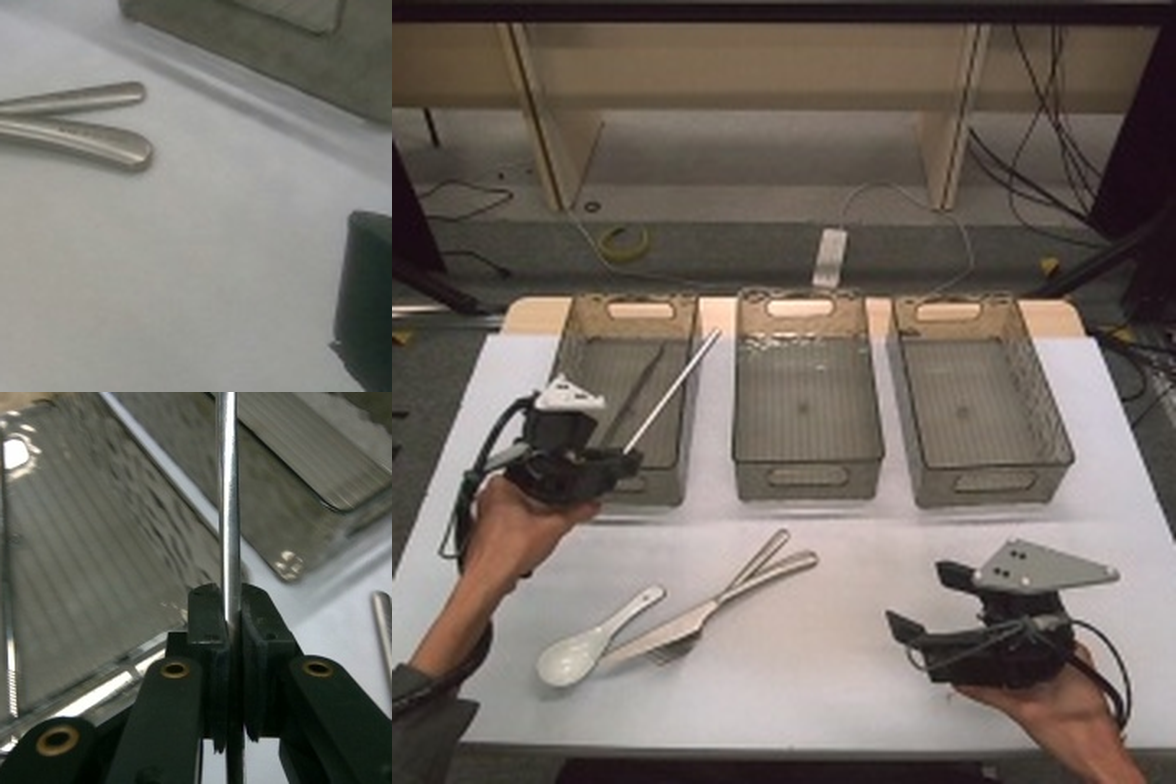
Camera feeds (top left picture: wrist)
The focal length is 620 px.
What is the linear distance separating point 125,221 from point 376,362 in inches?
5.58

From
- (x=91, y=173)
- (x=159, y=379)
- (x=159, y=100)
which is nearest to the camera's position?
(x=159, y=379)

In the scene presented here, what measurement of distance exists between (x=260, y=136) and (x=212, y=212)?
45 mm

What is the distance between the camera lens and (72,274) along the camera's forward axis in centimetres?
21.3

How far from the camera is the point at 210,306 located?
20.8 cm

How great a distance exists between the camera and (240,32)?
0.271 metres

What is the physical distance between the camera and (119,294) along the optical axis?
20.9 centimetres

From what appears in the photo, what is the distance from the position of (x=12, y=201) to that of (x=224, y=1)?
12.2 cm

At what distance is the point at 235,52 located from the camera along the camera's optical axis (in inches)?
11.05

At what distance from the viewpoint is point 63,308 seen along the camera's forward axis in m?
0.205

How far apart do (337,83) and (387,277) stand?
17.5 cm

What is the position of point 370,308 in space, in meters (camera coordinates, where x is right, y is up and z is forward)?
(0.026, -0.017, 0.100)

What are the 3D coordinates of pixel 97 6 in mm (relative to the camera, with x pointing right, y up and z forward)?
(-52, 99, 319)

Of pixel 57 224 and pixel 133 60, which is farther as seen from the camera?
pixel 133 60

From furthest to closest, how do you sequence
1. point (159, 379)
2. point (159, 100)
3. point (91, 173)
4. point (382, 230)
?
1. point (159, 100)
2. point (91, 173)
3. point (159, 379)
4. point (382, 230)

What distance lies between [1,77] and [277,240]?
15.2 cm

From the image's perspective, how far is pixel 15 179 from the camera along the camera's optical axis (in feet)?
0.793

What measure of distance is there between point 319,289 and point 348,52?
9.3cm

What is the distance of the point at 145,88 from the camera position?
0.275 m

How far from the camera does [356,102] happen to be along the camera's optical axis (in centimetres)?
25.9

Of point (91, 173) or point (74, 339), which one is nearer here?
point (74, 339)

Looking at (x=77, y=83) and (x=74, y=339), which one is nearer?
(x=74, y=339)

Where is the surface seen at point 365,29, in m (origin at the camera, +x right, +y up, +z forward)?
(0.059, 0.060, 0.235)
